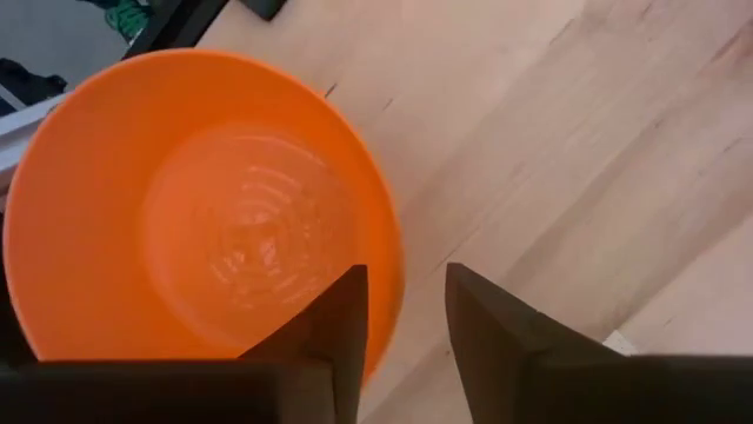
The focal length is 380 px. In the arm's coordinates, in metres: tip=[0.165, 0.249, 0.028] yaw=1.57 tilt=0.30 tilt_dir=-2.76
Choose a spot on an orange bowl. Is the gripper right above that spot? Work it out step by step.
Orange bowl: at (201, 206)
Going straight down, the gripper lands at: (411, 254)
Gap right in the picture ~ -0.080 m
Gap up in the picture ~ 0.019 m
Picture right, in the arm's axes = (cos(yaw), sin(yaw)) = (cos(1.57), sin(1.57)) = (0.001, 1.000)
Picture up, in the arm's axes = (-sin(yaw), cos(yaw)) = (-1.000, 0.001)
Move = gap right * picture right + gap up * picture up = -0.080 * (0.001, 1.000) + 0.019 * (-1.000, 0.001) = (-0.019, -0.080) m
Target = tip + move = (0.165, 0.249) + (-0.019, -0.080) = (0.146, 0.169) m
Distance to move = sqrt((-0.019)**2 + (-0.080)**2) = 0.082 m
Lined up (within 0.02 m)? 0.082 >= 0.02, so no
